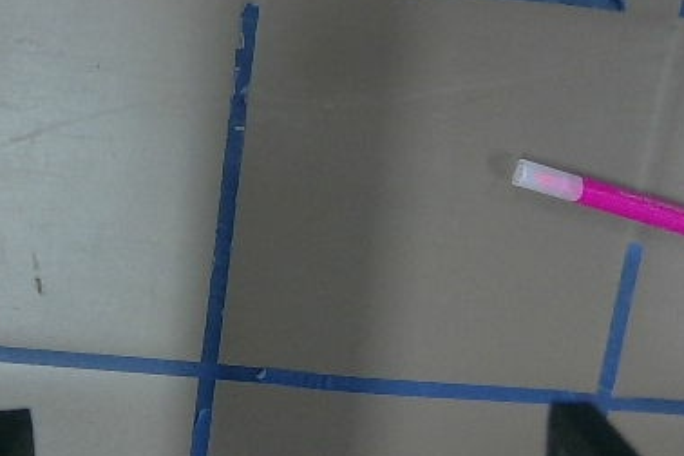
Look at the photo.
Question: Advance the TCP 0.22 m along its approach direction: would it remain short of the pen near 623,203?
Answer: yep

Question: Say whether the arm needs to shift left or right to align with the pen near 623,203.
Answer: Looks like right.

